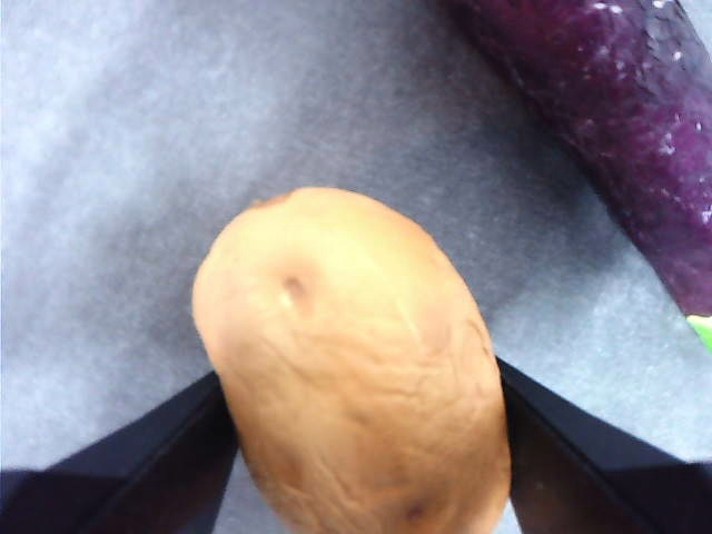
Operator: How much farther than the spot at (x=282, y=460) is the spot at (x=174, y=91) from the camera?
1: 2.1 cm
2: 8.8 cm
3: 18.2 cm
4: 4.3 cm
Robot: 4
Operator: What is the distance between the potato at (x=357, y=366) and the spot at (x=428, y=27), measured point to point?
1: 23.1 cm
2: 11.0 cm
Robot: 2
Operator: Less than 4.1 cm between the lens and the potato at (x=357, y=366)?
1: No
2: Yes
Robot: 1
